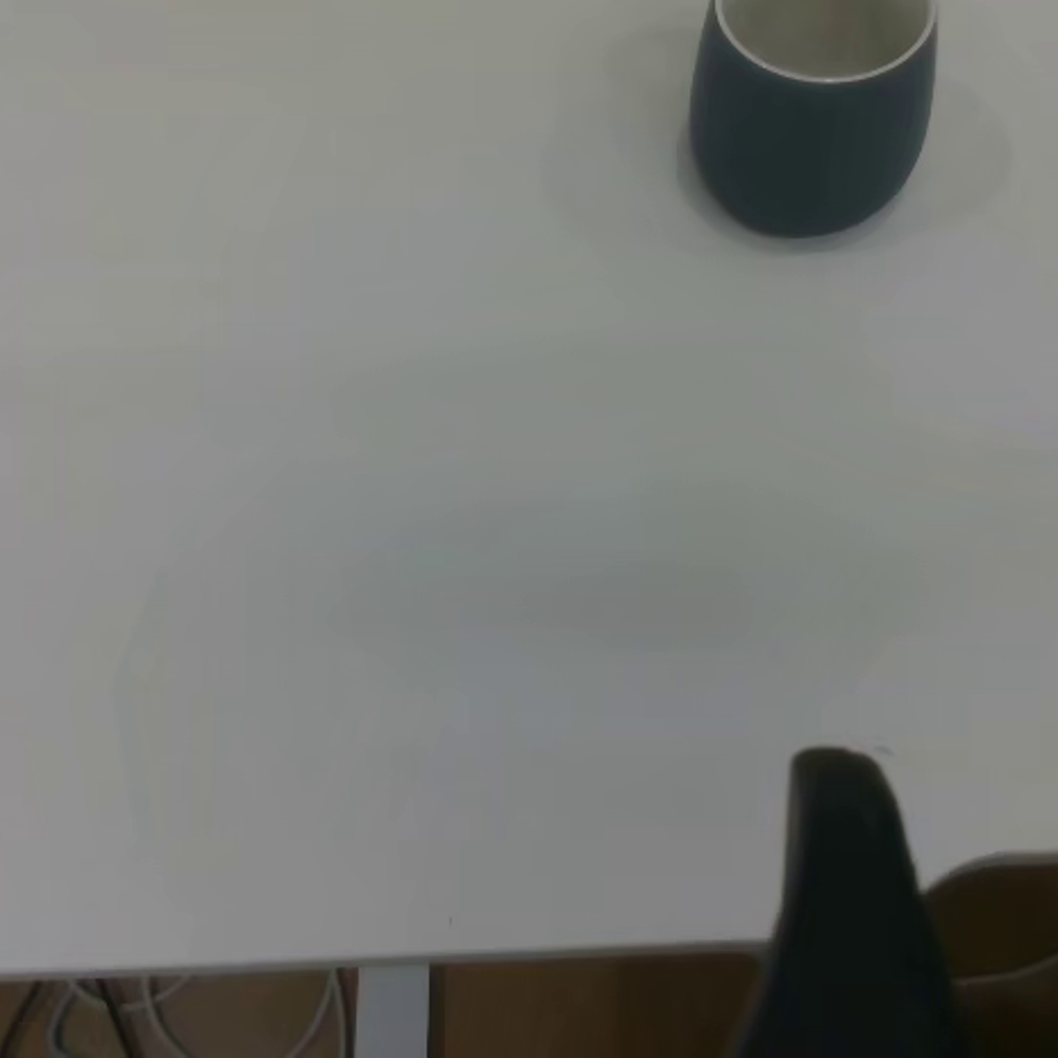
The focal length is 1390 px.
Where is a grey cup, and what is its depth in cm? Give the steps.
Location: (813, 94)
Opposite edges: (691, 103), (931, 103)
Size in pixels = 931 - 691 = 240 px
Real size ≈ 8.8 cm
Depth = focal length · real size / size in pixels = 1390 · 8.8 / 240 = 51.0 cm
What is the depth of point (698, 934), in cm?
44.2
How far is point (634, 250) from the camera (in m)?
0.556
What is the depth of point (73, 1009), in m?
1.229
